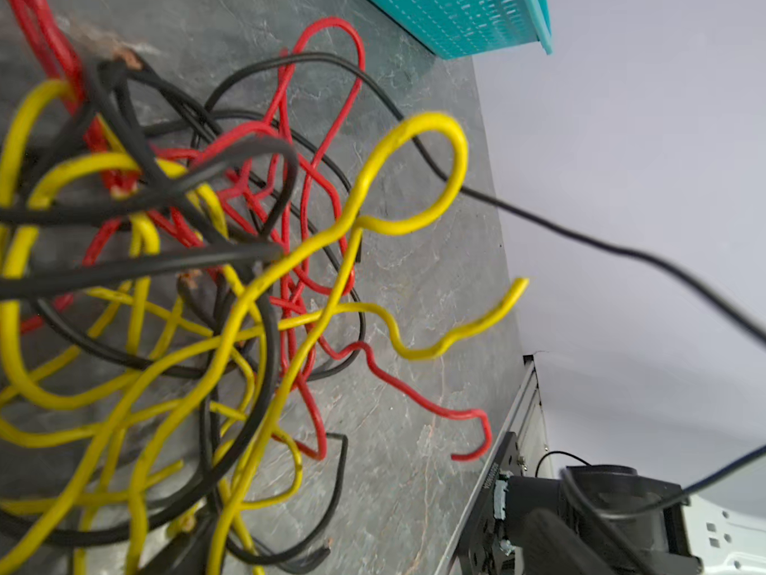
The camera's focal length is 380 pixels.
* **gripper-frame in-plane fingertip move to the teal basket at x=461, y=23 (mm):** right 85 and up 155
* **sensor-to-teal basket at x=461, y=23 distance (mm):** 315
